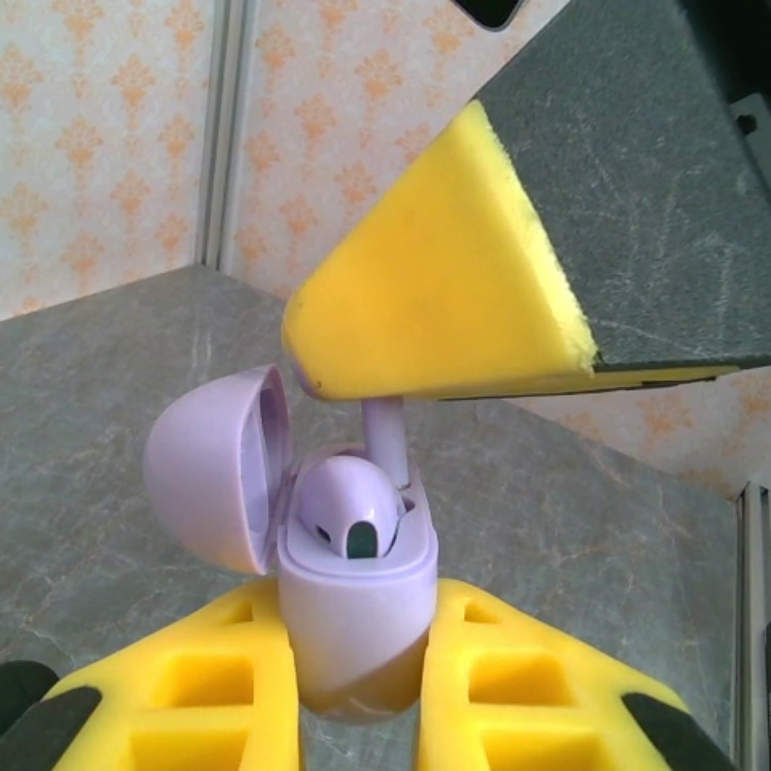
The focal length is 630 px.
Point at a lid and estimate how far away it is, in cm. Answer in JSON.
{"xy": [217, 453], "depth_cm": 8.1}
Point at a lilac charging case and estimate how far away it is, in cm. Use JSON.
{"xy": [227, 493], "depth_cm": 8.1}
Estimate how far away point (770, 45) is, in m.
0.084
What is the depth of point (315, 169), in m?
0.787
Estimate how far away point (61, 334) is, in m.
0.634
